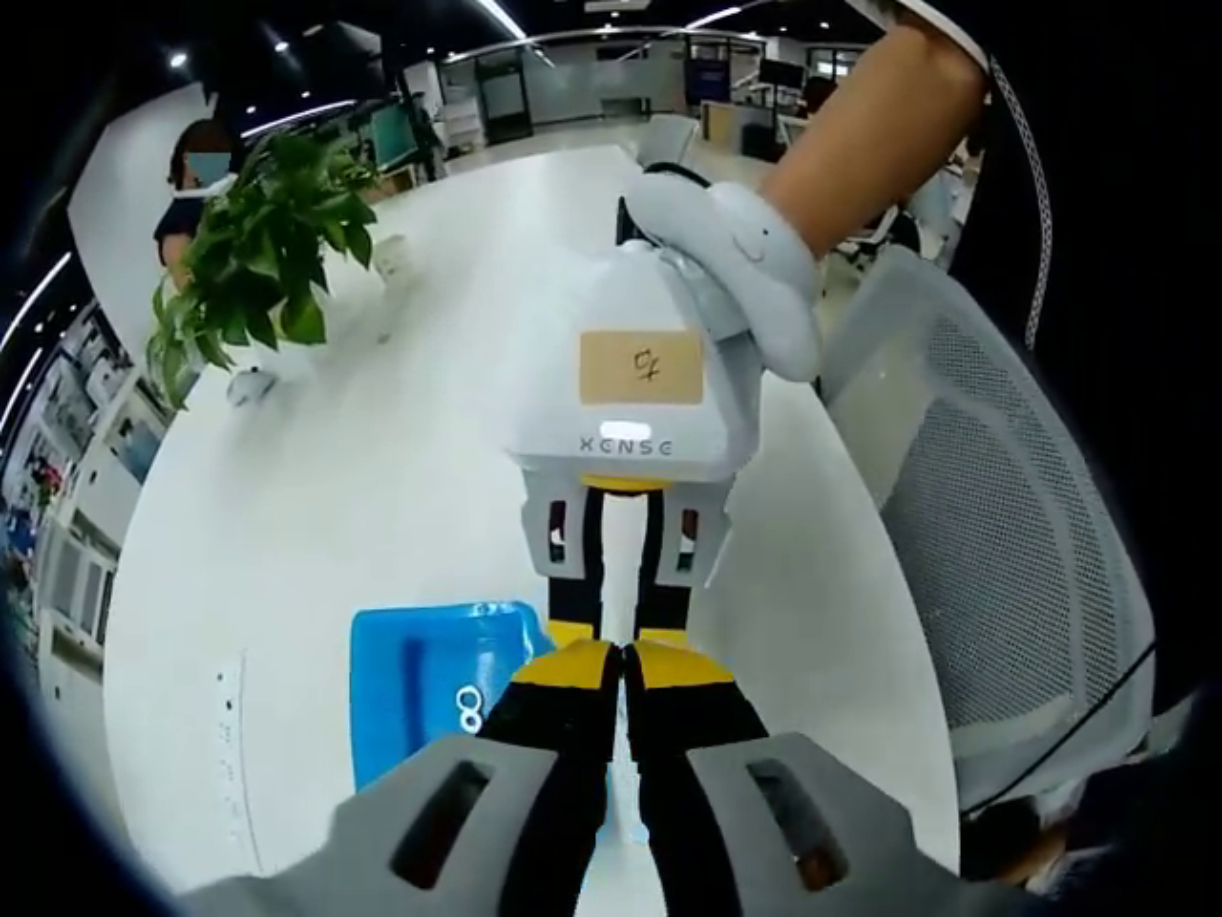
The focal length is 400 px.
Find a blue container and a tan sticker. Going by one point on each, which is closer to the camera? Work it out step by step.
Blue container: at (417, 658), depth ≈ 22.8 cm
Tan sticker: at (631, 367), depth ≈ 8.0 cm
Depths: 8.0 < 22.8
Closer to the camera: tan sticker
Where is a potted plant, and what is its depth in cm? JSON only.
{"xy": [319, 214], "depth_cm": 29.1}
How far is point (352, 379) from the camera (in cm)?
42.3
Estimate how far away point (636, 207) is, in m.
0.079
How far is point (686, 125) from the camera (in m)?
0.699
